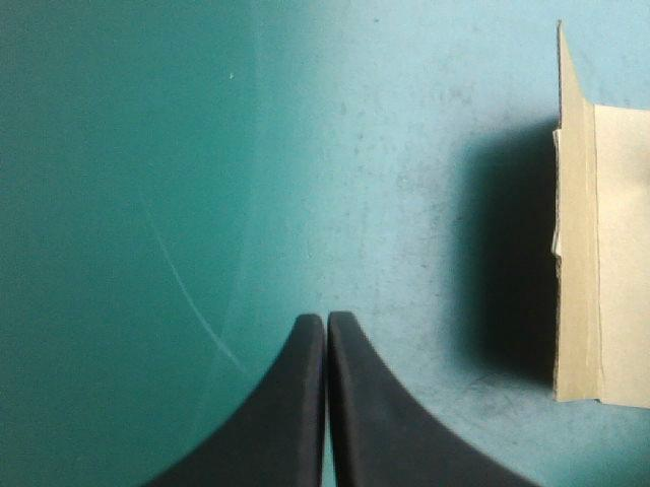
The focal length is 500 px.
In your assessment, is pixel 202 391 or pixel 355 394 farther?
pixel 202 391

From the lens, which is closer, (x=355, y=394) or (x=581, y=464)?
(x=355, y=394)

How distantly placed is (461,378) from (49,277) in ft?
0.722

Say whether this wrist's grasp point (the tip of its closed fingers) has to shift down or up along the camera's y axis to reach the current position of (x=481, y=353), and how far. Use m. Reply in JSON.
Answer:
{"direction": "down", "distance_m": 0.041}

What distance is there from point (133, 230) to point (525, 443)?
0.771 ft

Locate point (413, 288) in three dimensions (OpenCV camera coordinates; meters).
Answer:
(0.051, 0.038, 0.274)

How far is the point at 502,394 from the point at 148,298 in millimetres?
192

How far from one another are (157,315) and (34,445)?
0.081 metres

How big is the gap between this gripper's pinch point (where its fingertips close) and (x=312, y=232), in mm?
157

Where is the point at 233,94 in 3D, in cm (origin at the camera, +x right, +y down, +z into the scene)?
(-5.1, -7.2, 29.0)

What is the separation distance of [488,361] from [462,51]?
7.24 inches

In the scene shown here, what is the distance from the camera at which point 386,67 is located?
0.993 feet

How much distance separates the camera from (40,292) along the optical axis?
25.7cm

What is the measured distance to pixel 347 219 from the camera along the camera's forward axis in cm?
27.9

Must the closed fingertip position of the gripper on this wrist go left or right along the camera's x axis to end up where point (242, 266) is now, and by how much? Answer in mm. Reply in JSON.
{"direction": "left", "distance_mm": 43}

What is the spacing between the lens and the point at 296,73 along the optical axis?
0.974ft

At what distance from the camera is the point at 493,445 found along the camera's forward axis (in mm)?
265

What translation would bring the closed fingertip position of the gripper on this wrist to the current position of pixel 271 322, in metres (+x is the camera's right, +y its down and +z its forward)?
(-0.027, 0.023, 0.142)

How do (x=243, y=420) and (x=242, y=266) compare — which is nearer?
(x=243, y=420)

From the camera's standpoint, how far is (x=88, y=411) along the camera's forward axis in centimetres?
24.5

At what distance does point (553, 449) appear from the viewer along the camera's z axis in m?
0.266

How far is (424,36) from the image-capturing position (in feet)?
1.017

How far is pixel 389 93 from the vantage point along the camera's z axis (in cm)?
29.9

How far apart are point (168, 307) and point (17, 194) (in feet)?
0.332

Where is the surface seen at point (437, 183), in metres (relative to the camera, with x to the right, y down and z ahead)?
(0.067, -0.020, 0.289)
